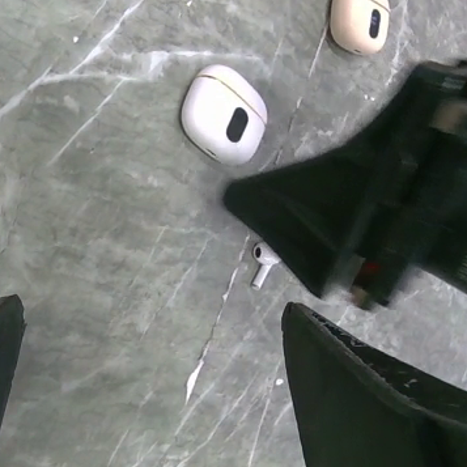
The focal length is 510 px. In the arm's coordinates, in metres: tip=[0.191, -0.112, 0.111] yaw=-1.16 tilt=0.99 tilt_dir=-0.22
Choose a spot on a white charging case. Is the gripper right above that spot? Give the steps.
White charging case: at (224, 115)
Spot straight below the gripper: (2, 264)
Offset right in the image ≈ 0.111 m
Offset up in the image ≈ 0.072 m
Image right, in the arm's axes = (cos(yaw), sin(yaw)) = (cos(-1.16), sin(-1.16)) = (0.399, -0.917)
Image up, in the arm's axes = (-sin(yaw), cos(yaw)) = (0.917, 0.399)
Move = offset right × image right + offset up × image up = 0.111 × (0.399, -0.917) + 0.072 × (0.917, 0.399) = (0.110, -0.073) m
New position = tip + move = (0.191, -0.112) + (0.110, -0.073) = (0.301, -0.185) m
Distance to move = √(0.110² + (-0.073)²) = 0.132 m
Lined up (within 0.02 m)? 0.132 ≥ 0.02, so no
